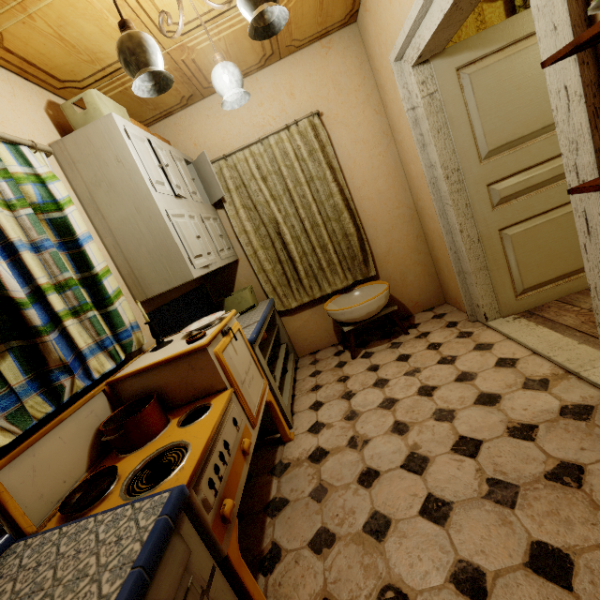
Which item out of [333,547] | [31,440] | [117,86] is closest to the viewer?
[31,440]

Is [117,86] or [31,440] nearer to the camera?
[31,440]

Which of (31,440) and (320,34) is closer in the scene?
(31,440)

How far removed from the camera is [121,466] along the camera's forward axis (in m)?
1.25

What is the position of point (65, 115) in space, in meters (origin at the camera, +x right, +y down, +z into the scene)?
(-1.70, -1.33, 2.17)

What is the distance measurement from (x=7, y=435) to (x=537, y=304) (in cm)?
339

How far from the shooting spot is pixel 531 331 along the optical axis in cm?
224

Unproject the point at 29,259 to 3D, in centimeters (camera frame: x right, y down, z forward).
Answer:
(-125, -19, 139)

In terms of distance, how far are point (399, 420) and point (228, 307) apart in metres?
1.95

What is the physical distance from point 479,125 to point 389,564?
9.00 feet

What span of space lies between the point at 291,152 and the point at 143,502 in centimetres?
296

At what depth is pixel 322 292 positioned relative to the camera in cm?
334

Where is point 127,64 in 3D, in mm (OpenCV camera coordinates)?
(-791, -1078, 1371)

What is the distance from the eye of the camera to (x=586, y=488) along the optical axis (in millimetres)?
1199

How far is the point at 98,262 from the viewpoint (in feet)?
5.72

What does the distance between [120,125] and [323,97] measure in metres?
1.96

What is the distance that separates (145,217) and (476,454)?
2.38 m

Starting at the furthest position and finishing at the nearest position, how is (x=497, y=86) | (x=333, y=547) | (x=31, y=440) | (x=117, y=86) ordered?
(x=117, y=86) > (x=497, y=86) > (x=333, y=547) > (x=31, y=440)

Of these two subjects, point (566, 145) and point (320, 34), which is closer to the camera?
point (566, 145)

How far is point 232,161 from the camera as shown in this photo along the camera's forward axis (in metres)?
3.05

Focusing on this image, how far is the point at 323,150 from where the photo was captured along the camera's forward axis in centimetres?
293

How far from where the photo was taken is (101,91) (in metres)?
2.31

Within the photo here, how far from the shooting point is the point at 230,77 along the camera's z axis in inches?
71.8
